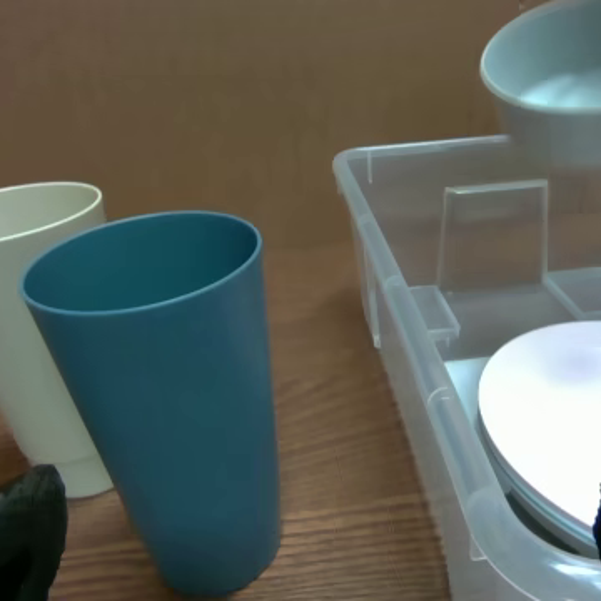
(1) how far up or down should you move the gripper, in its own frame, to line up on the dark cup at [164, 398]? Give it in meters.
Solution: 0.041 meters down.
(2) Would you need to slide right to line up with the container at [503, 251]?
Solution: Yes.
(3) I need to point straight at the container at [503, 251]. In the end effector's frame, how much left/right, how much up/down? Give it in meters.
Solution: 0.149 meters to the right, then 0.100 meters down.
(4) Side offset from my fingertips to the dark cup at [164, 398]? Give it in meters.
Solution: 0.060 meters to the left.
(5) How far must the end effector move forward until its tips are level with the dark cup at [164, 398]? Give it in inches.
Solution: Roughly 3.3 inches.
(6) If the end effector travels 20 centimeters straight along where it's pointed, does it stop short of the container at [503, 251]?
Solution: Yes.
